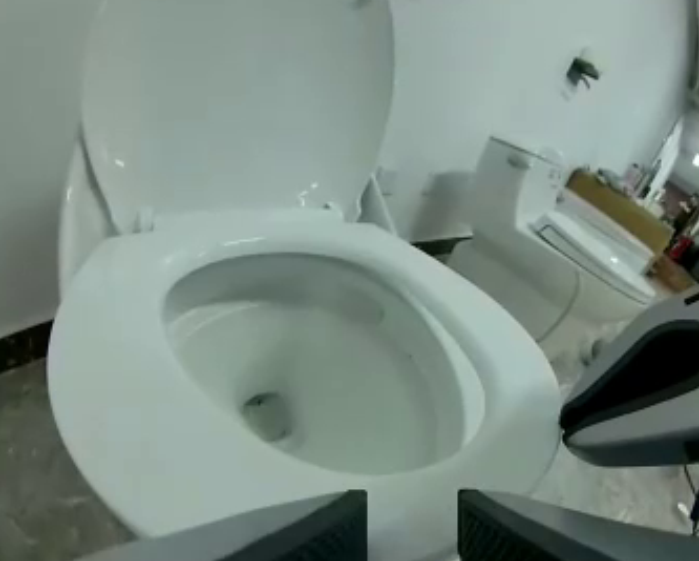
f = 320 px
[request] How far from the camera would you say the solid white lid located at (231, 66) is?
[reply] Roughly 0.344 metres
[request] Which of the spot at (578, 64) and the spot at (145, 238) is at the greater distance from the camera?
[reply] The spot at (578, 64)
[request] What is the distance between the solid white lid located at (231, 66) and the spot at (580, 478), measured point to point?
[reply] Roughly 1.181 metres
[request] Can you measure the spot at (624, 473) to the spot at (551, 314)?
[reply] Roughly 0.616 metres
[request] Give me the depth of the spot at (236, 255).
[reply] Roughly 0.350 metres
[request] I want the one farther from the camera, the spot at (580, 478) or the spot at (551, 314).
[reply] The spot at (551, 314)
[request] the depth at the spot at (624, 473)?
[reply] Roughly 0.671 metres
